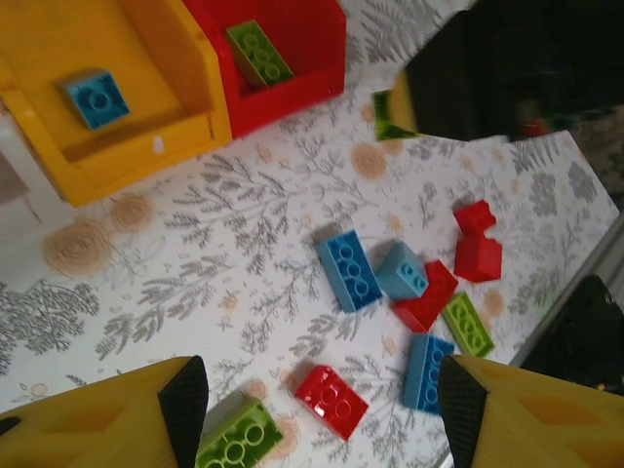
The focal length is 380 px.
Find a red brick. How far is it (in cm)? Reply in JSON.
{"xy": [331, 398], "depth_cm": 28.3}
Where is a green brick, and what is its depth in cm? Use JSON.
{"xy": [239, 444], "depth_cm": 25.0}
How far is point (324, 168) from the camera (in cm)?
35.6
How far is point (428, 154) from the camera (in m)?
0.417
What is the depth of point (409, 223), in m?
0.382
